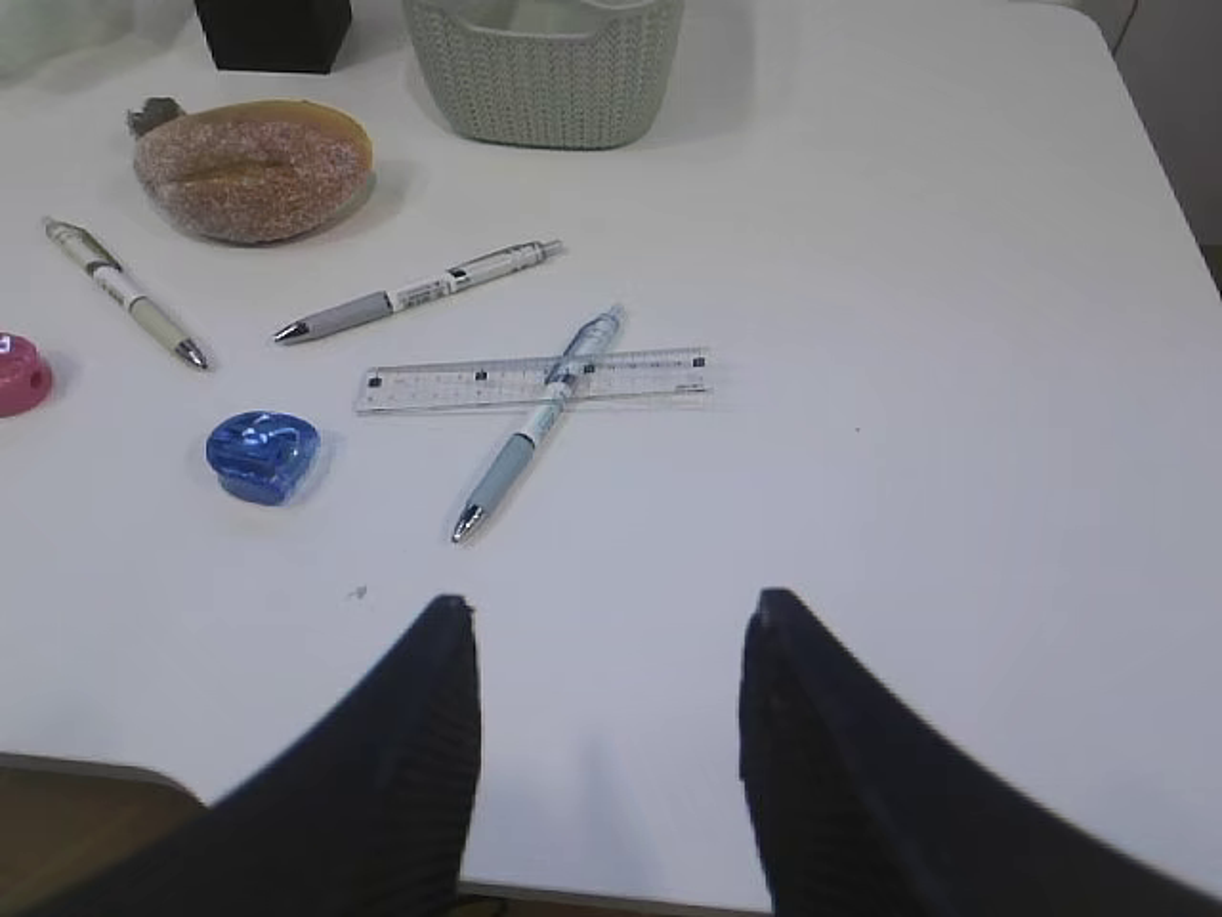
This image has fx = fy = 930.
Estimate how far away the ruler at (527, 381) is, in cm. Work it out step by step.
Physical size ≈ 15.9 cm
Edge pixels: (360, 391), (707, 371)
Apparent size = √((707 − 360)² + (391 − 371)²) = 348 px
Depth = focal length × physical size / apparent size = 930 × 15.9 / 348 = 42.5 cm
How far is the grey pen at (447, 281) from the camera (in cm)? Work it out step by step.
Physical size ≈ 14.8 cm
Edge pixels: (276, 340), (560, 243)
Apparent size = √((560 − 276)² + (340 − 243)²) = 300 px
Depth = focal length × physical size / apparent size = 930 × 14.8 / 300 = 45.9 cm
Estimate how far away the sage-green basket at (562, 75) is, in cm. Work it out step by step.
Physical size ≈ 13.4 cm
Edge pixels: (424, 74), (669, 74)
Apparent size = 669 − 424 = 245 px
Depth = focal length × physical size / apparent size = 930 × 13.4 / 245 = 50.9 cm
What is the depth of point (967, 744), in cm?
33.2
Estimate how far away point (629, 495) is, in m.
0.394
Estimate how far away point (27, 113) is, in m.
0.559
